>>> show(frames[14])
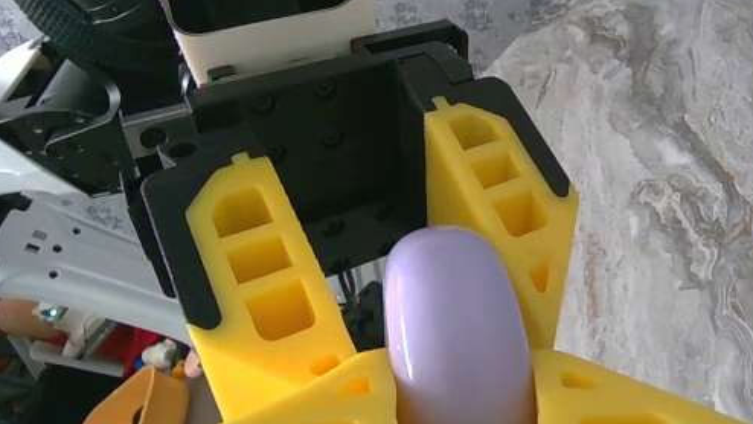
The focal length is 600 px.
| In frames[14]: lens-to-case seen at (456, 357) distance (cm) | 8 |
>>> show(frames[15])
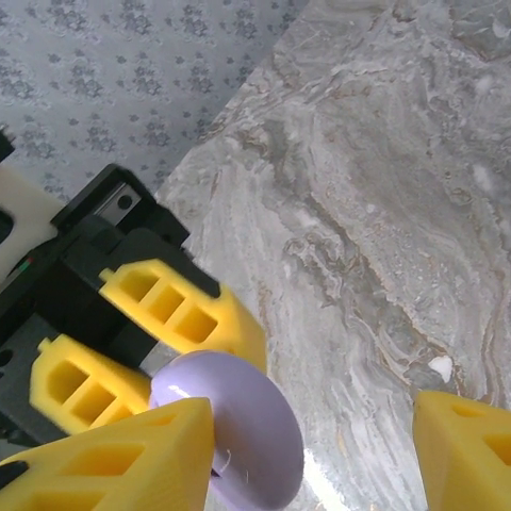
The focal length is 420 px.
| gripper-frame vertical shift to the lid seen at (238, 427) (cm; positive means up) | -1 |
